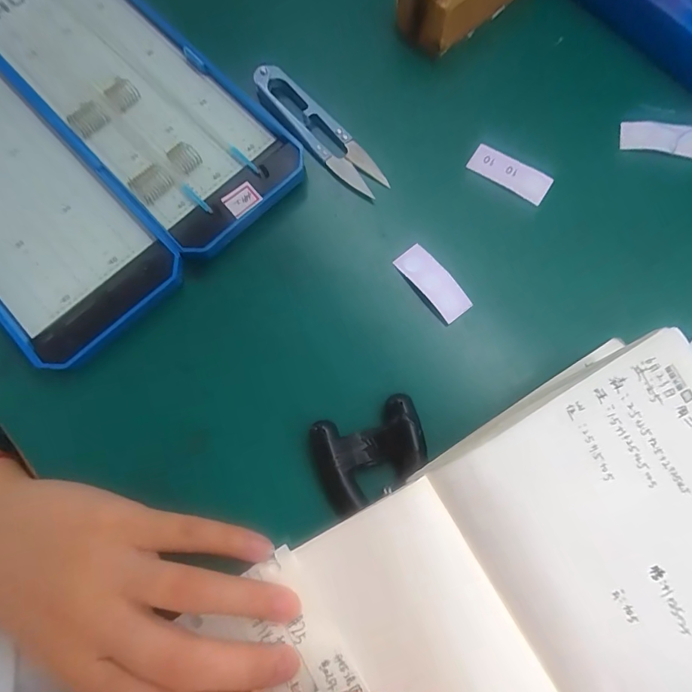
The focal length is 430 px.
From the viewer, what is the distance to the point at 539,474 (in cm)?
16.9

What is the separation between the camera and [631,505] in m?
0.166

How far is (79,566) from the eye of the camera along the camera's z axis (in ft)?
0.552

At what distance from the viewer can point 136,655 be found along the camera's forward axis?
15.3 cm

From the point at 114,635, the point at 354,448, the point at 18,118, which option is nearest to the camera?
the point at 114,635

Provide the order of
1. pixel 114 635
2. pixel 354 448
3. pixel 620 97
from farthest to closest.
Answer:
pixel 620 97 → pixel 354 448 → pixel 114 635

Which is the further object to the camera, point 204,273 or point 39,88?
point 39,88

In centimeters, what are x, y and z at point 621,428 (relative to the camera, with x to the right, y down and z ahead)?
(10.9, 3.3, 16.9)

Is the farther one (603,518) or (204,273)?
(204,273)

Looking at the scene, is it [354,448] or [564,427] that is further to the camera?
[354,448]

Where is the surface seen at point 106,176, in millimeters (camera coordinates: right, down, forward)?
(-135, -96, 241)

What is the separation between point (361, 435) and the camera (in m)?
0.204

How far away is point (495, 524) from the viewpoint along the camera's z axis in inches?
6.78

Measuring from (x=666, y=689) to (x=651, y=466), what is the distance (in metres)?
0.084

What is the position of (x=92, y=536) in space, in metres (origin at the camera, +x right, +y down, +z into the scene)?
(-0.105, 0.079, 0.176)

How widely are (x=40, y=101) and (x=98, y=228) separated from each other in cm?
9.9

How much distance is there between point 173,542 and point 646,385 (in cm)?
20.5

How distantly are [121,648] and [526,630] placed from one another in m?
0.154

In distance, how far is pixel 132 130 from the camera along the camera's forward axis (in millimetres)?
252

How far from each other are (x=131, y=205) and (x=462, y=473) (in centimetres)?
22.0

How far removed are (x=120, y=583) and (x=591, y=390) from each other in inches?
7.81

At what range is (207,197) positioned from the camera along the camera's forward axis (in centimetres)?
23.5

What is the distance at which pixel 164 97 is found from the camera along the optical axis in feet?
0.833
